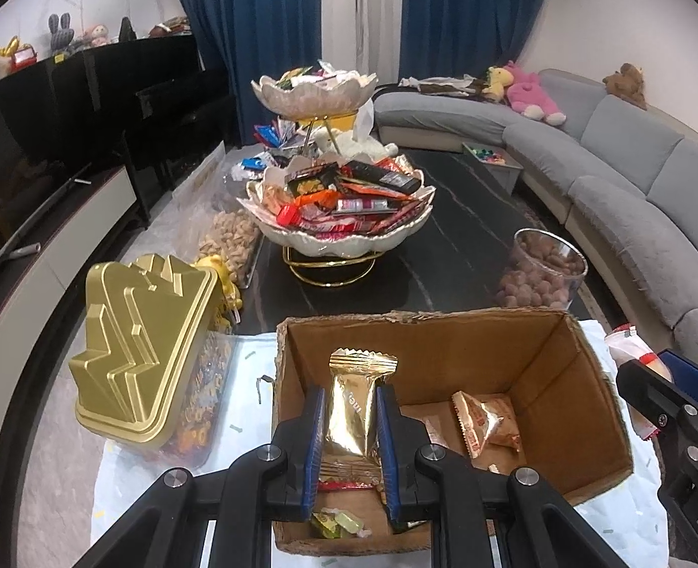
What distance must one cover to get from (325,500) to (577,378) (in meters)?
0.245

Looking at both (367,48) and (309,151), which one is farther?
(367,48)

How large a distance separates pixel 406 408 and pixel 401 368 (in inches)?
3.01

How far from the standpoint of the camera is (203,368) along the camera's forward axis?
11.03 inches

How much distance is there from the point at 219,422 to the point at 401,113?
1.726m

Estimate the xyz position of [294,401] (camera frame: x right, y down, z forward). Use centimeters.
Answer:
(-3.9, 8.3, 20.7)

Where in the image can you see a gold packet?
[351, 409]

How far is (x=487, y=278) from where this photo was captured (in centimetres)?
47.0

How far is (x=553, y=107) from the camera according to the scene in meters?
1.525

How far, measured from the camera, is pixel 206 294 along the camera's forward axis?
30.1 cm

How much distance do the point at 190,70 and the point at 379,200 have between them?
8.212 ft

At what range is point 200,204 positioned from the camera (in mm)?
408

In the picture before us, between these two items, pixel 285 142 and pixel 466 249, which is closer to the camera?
pixel 466 249

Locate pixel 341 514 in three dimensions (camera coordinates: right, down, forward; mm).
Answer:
(-7, 195, 212)

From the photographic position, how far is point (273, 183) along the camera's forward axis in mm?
486

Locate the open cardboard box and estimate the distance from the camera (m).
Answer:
(434, 346), 0.232 m

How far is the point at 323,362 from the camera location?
9.36 inches

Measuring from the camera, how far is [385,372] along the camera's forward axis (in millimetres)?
124

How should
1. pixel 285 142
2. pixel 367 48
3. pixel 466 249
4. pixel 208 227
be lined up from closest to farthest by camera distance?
pixel 208 227 < pixel 466 249 < pixel 285 142 < pixel 367 48
